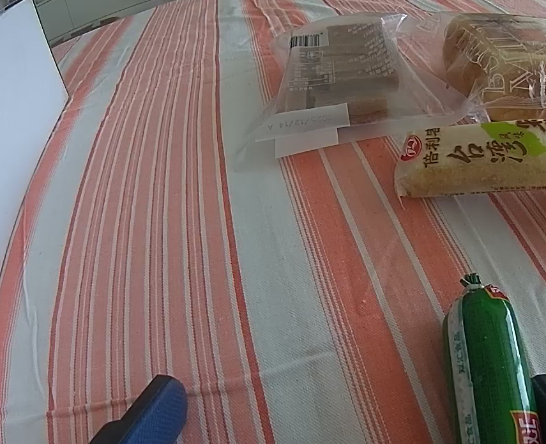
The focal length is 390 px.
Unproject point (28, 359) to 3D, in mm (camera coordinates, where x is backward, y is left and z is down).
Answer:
(-133, 104, 51)

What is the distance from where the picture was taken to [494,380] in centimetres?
8.1

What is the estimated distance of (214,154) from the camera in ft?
0.64

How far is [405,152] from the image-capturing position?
0.15 meters

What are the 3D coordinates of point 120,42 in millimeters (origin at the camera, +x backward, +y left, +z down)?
(-371, 171, -193)

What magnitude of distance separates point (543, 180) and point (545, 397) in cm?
8.1

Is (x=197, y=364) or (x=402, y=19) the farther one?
(x=402, y=19)

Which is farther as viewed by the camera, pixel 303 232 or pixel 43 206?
pixel 43 206

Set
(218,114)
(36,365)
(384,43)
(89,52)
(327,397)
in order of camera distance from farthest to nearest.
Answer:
(89,52)
(218,114)
(384,43)
(36,365)
(327,397)

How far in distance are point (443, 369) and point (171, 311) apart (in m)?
0.10

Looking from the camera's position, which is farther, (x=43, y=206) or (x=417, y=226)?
(x=43, y=206)

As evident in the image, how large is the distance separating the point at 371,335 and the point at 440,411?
0.03 meters

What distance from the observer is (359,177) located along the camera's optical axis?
0.550 ft

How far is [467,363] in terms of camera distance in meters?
0.09

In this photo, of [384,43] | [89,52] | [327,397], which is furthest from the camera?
[89,52]

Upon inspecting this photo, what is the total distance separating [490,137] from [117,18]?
2.74 m

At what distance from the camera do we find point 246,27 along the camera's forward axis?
0.32 m

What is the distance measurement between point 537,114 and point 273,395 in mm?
171

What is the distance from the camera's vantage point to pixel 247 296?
136mm

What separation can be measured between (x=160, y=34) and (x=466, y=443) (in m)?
0.41

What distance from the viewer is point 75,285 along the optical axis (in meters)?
0.15

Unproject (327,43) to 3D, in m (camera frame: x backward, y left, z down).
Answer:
(-0.211, -0.027, -0.104)

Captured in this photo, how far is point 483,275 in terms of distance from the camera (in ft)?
0.41
